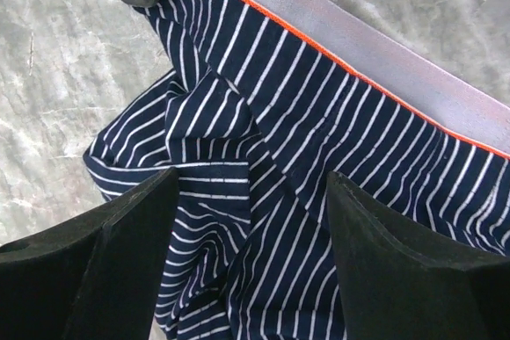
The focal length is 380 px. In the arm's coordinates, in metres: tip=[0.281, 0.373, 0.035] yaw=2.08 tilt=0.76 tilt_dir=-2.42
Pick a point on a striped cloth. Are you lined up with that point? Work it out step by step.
Striped cloth: at (258, 116)
Where the gripper would land if lowered vertically: (249, 179)
Gap right in the image: about 0.004 m
Gap up in the image: about 0.025 m
Image right, in the arm's axes = (cos(yaw), sin(yaw)) = (cos(2.08), sin(2.08)) = (-0.487, 0.873)
Image up, in the arm's axes = (-sin(yaw), cos(yaw)) = (-0.873, -0.487)
Move = gap right * image right + gap up * image up = 0.004 * (-0.487, 0.873) + 0.025 * (-0.873, -0.487) = (-0.024, -0.009) m
New position = tip + move = (0.281, 0.373) + (-0.024, -0.009) = (0.257, 0.364) m
Distance to move = sqrt((-0.024)^2 + (-0.009)^2) = 0.026 m
Lined up (within 0.02 m)? 0.026 >= 0.02, so no
